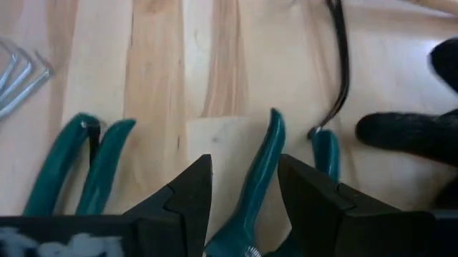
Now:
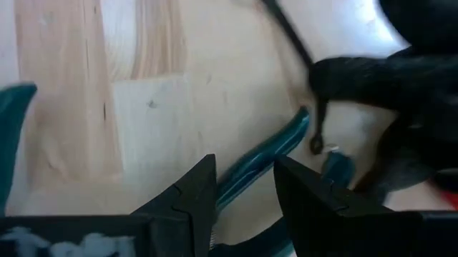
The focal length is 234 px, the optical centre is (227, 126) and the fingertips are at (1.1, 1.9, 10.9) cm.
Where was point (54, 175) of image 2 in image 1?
[136, 188]
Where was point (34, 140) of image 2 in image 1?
[128, 162]
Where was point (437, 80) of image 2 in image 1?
out of view
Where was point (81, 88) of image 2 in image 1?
[164, 123]
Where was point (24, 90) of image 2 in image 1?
[127, 124]
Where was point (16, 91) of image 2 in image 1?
[122, 125]
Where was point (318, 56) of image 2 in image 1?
[369, 110]
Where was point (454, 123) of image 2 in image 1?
out of view
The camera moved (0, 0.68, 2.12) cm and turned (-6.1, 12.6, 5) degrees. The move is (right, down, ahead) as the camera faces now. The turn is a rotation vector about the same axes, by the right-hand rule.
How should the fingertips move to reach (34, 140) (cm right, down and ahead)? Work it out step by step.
In image 1: (128, 162)
Lens distortion: small
With the camera's turn undone = (128, 162) rotated by (6.1, -12.6, -5) degrees = (65, 152)
Disparity in x = 65 − 34 = 31 px
Pixels from centre = 65 − 227 = -162 px
Depth = (focal length × move right − pixels from centre × move ahead) / disparity = (234 × 0 − (-162) × 2.12) / 31 = (0 − (-343.44)) / 31 = 343.44 / 31 = 11.1 cm
Right of the camera = (x − centre x) × depth / focal length = (34 − 227) × 11.1 / 234 = -9.2 cm
Down from the camera = (y − centre y) × depth / focal length = (140 − 126) × 11.1 / 234 = 0.7 cm
Offset = (right, down, depth) − fingertips = (-9.2, 0.7, 11.1) − (1.1, 1.9, 10.9) = (-10.3, -1.2, 0.2) cm
Would the fingertips close on that exact spot? no
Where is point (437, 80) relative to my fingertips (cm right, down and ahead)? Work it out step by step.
In image 1: out of view, so can't triangulate
Estimated depth ≈ 10.4 cm
Right of the camera ≈ 9.5 cm
Down from the camera ≈ -2.1 cm
Offset = (right, down, depth) − fingertips = (9.5, -2.1, 10.4) − (1.1, 1.9, 10.9) = (8.4, -4.0, -0.5) cm
Would the fingertips close on that exact spot? no
